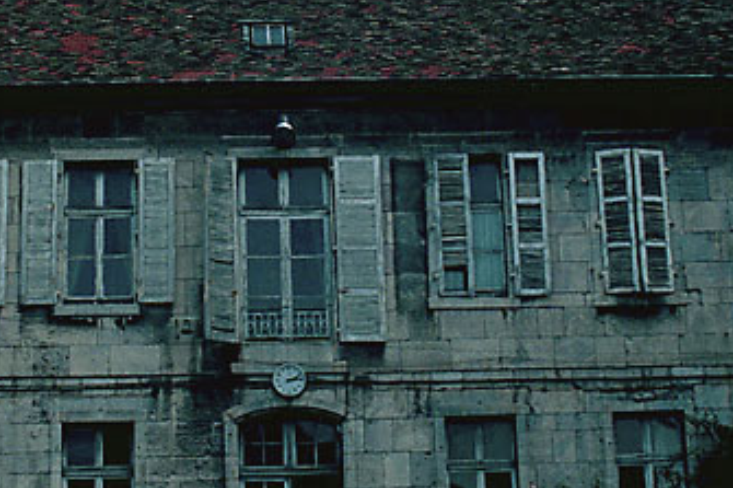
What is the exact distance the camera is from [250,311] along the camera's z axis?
1980 centimetres

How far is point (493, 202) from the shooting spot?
20.4 meters

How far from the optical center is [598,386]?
786 inches

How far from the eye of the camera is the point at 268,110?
20.2 meters

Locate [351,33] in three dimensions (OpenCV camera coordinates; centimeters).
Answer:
(-18, -244, 2084)

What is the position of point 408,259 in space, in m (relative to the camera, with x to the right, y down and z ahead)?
(0.46, 0.17, 20.08)

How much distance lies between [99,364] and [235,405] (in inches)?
60.6

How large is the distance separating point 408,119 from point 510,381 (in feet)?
10.3

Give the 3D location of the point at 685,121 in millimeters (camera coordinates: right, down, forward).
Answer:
(3620, -1394, 20576)

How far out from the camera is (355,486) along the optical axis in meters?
19.5

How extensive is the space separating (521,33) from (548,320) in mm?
3372

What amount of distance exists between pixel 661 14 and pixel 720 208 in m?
2.51

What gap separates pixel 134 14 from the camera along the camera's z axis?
21.1 m

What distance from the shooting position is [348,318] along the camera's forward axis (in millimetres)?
19716

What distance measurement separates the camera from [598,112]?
20493mm

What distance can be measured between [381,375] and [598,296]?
2563 mm

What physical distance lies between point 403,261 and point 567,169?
215cm

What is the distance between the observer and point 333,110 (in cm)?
2029
